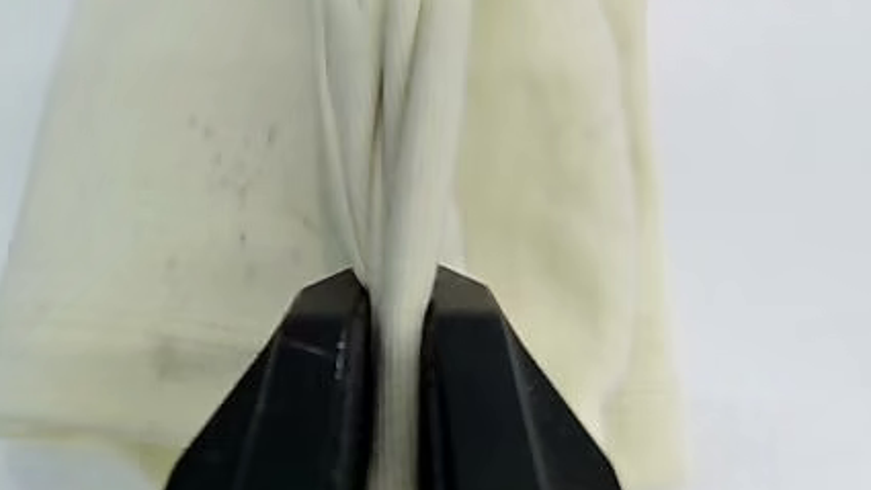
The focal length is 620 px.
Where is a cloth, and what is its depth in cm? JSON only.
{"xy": [353, 48], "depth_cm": 9.4}
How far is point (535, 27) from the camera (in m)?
0.129
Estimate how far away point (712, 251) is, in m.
0.142
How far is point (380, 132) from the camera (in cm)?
8.8
